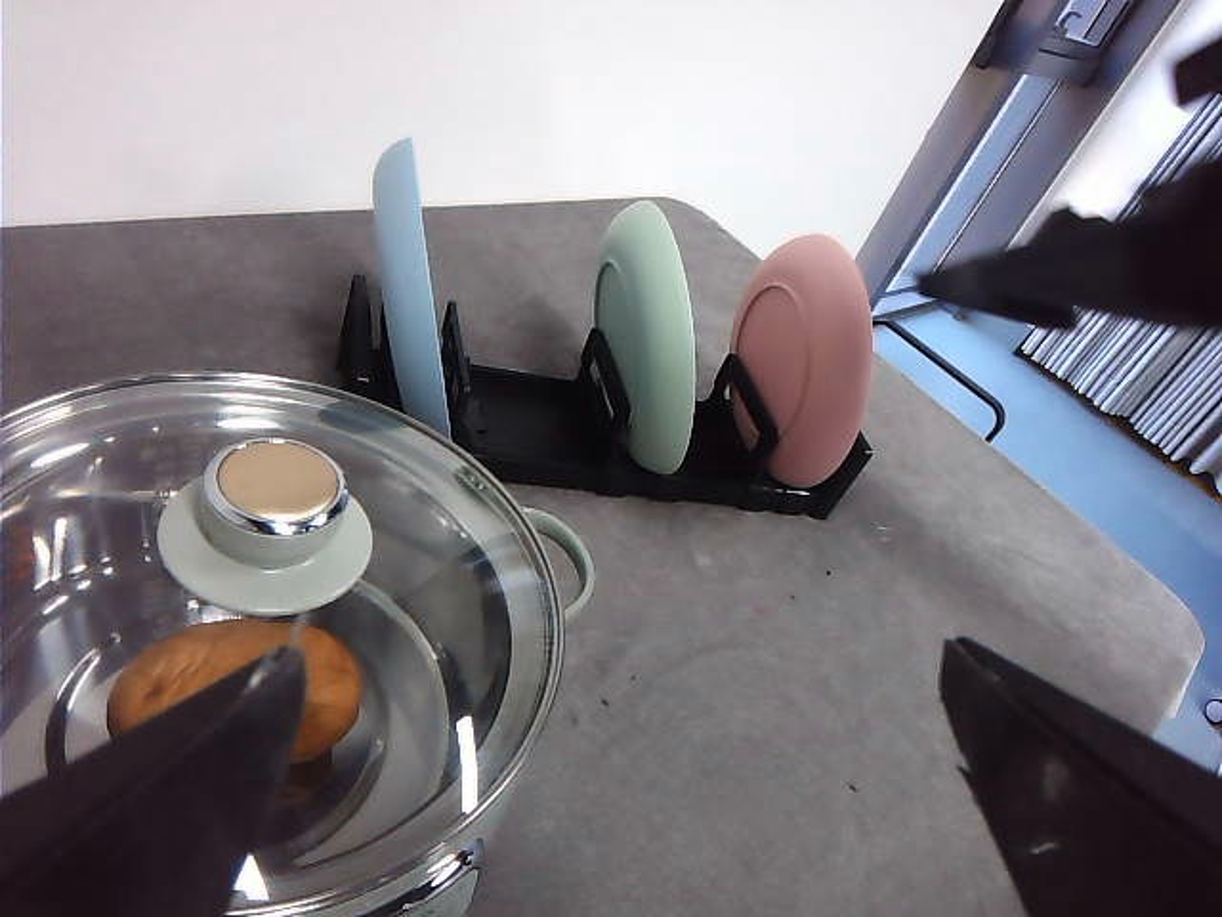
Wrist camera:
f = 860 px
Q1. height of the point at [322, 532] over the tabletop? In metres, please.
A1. 0.184

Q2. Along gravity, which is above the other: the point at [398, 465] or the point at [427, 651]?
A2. point at [398, 465]

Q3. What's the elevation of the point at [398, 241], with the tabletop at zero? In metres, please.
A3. 0.167

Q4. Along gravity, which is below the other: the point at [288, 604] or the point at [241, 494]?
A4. point at [288, 604]

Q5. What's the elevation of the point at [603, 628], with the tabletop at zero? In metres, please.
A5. 0.000

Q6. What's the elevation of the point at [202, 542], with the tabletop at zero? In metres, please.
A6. 0.168

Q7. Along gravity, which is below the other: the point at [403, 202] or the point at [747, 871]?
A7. point at [747, 871]

